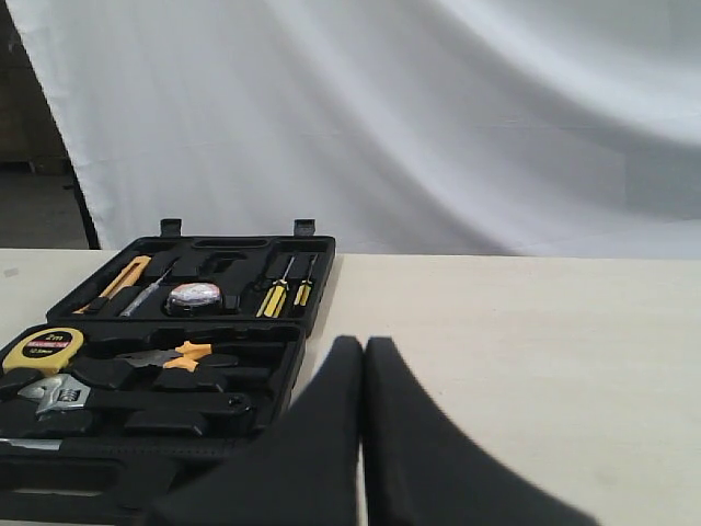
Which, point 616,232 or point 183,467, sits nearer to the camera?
point 183,467

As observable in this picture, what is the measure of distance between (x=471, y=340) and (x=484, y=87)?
17.38 inches

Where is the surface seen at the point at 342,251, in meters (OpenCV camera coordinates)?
(-0.012, 0.017, 0.853)

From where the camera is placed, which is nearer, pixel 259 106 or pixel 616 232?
pixel 259 106

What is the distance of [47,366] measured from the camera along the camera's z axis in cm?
46.6

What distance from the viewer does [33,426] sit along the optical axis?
0.395m

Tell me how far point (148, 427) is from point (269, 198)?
469 mm

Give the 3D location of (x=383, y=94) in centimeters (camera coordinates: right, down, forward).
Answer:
(5.0, -21.1, 78.2)

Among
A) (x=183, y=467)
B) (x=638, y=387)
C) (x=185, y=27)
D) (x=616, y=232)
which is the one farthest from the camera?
(x=616, y=232)

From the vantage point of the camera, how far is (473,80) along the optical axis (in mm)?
804

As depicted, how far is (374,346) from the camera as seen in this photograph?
11.0 cm

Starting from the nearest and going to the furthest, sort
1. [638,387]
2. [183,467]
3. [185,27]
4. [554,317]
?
1. [183,467]
2. [638,387]
3. [554,317]
4. [185,27]

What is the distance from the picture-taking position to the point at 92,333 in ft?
1.700

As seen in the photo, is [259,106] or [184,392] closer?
[184,392]

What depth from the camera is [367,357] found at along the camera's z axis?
0.104 meters

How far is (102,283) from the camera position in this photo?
25.29 inches

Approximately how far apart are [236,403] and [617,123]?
2.500 feet

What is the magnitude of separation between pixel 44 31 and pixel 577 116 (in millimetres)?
787

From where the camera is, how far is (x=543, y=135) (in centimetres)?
86.8

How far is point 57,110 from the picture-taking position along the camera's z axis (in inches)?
30.16

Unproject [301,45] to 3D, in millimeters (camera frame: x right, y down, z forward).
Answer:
(-65, -266, 739)

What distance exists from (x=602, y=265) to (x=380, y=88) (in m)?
0.381

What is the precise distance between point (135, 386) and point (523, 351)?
1.131 feet
